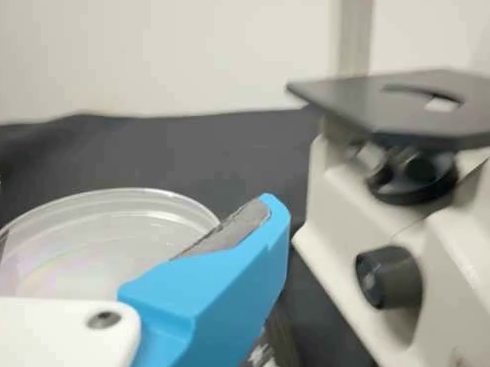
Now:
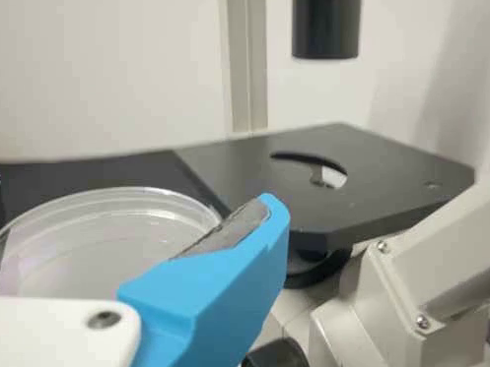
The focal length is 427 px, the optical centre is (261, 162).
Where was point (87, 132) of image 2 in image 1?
[179, 90]
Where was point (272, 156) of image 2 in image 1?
[384, 90]
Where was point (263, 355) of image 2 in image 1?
[377, 255]
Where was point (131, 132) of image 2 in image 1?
[218, 92]
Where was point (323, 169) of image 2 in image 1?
[435, 99]
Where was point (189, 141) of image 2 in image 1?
[271, 102]
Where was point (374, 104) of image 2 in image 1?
[475, 56]
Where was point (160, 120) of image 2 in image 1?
[245, 81]
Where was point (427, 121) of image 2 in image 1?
out of view
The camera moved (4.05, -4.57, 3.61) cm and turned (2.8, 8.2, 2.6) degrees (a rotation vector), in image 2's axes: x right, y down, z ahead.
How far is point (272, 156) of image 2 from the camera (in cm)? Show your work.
Match in image 1: (384, 90)
Lens distortion: small
Without the rotation = (384, 90) rotated by (-2.8, -8.2, -2.6) degrees = (317, 109)
Disparity in y = 109 - 156 = -47 px
Pixels from centre = 109 - 162 = -53 px
Depth = (focal length × move down - pixels from centre × move ahead) / disparity = (427 × (-4.57) - (-53) × 3.61) / (-47) = (-1951.39 - (-191.33)) / (-47) = -1760.06 / (-47) = 37.4 cm
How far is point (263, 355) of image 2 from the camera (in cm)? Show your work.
Match in image 1: (377, 255)
Lens distortion: small
Without the rotation = (377, 255) rotated by (-2.8, -8.2, -2.6) degrees = (319, 270)
Disparity in y = 270 - 355 = -85 px
Pixels from centre = 270 - 162 = 108 px
Depth = (focal length × move down - pixels from centre × move ahead) / disparity = (427 × (-4.57) - 108 × 3.61) / (-85) = (-1951.39 - 389.88) / (-85) = -2341.27 / (-85) = 27.5 cm
